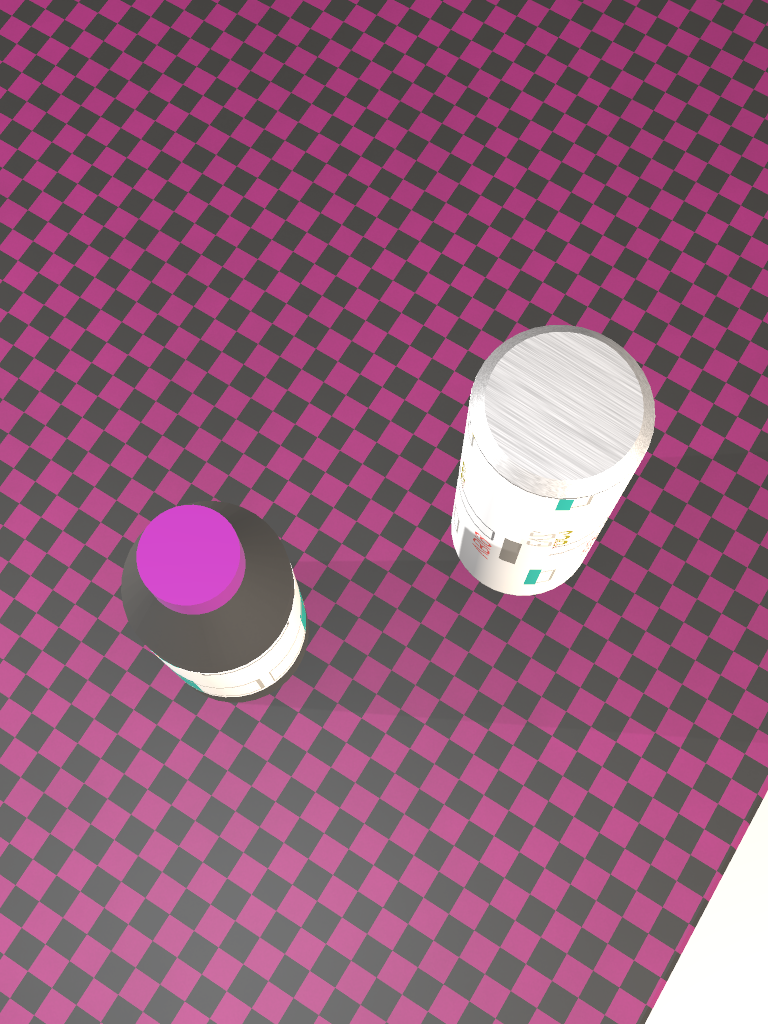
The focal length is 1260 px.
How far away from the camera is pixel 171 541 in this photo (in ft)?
1.194

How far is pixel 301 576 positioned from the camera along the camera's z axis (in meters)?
0.480

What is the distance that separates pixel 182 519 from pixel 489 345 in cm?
18.6

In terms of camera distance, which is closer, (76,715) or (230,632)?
(230,632)

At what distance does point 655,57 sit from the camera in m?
0.543

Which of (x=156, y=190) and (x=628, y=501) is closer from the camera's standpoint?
(x=628, y=501)

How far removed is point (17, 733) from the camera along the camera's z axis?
1.525 ft

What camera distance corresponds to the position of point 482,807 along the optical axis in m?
0.456

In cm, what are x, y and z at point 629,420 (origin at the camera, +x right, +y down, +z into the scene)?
(6.9, -2.6, 35.4)

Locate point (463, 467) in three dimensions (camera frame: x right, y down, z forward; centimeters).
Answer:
(2.5, -1.4, 39.8)

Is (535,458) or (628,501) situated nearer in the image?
(535,458)

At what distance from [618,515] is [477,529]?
8.9cm

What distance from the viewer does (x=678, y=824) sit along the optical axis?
0.453 meters

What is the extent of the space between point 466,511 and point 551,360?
7.6cm

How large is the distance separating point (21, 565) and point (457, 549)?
0.548ft

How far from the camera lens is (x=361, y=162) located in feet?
1.740

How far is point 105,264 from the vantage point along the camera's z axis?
51.8 cm
